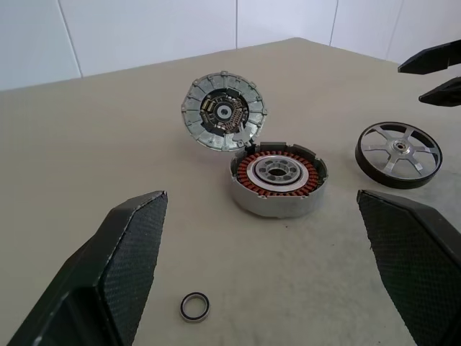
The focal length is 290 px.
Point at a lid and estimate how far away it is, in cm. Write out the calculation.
Location: (223, 111)
Edge pixels: (187, 93), (260, 130)
Apparent size = √((260 - 187)² + (130 - 93)²) = 82 px
Physical size ≈ 8.4 cm
Depth = focal length × physical size / apparent size = 290 × 8.4 / 82 = 29.7 cm
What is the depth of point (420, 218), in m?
0.071
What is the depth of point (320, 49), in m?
0.782
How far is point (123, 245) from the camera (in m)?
0.067
